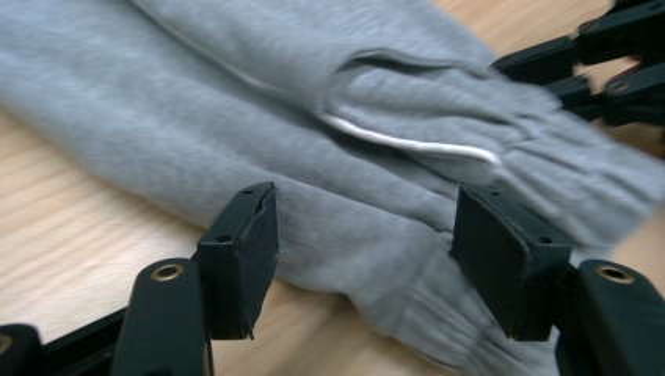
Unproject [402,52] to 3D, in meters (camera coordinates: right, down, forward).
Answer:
(0.029, -0.057, 0.143)

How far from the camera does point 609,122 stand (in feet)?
0.47

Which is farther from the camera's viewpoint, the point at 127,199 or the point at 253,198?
the point at 127,199

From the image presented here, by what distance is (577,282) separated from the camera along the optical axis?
6.3 cm

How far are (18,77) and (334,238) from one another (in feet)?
0.44

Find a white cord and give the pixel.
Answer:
(406, 143)

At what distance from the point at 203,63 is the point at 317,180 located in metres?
0.08

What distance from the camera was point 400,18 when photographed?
0.17m

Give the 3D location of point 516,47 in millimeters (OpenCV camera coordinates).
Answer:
(124, -95, 227)

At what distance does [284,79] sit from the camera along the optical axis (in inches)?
5.23

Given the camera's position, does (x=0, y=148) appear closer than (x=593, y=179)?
No

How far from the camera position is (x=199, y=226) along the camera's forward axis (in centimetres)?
11.9

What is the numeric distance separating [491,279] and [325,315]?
7.0 centimetres

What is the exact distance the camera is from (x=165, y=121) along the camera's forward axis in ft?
0.43

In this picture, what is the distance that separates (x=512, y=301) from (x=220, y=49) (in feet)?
0.45

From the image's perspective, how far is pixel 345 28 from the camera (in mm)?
151

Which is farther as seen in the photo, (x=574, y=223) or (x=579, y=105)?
(x=579, y=105)

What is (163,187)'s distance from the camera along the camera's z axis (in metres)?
0.11
